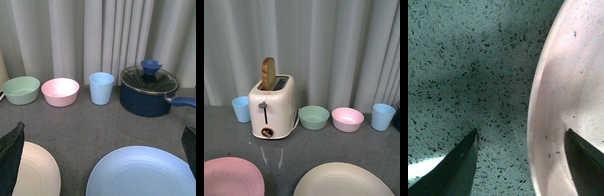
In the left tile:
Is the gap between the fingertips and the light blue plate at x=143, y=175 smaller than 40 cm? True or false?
True.
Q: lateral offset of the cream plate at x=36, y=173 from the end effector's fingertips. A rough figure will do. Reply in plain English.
11 cm to the left.
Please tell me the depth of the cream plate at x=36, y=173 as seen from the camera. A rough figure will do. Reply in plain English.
Maybe 37 cm.
